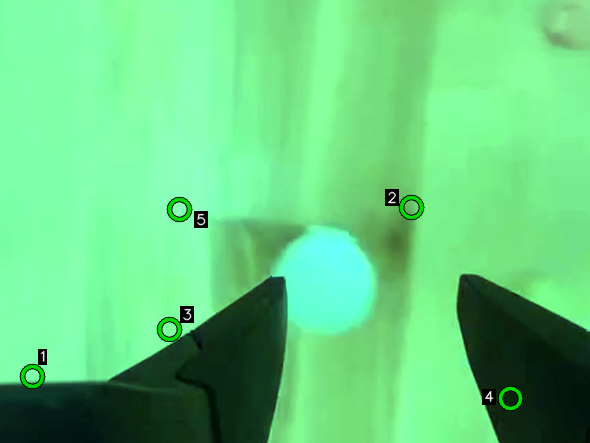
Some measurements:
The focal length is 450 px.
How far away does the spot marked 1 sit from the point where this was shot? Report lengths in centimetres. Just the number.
19.4

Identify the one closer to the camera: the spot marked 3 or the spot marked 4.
spot marked 4

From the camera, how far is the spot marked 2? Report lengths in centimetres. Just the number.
17.5

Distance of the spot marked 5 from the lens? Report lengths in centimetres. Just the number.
18.3

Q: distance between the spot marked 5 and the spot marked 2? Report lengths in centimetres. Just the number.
9.3

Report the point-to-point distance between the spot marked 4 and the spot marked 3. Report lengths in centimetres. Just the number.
14.2

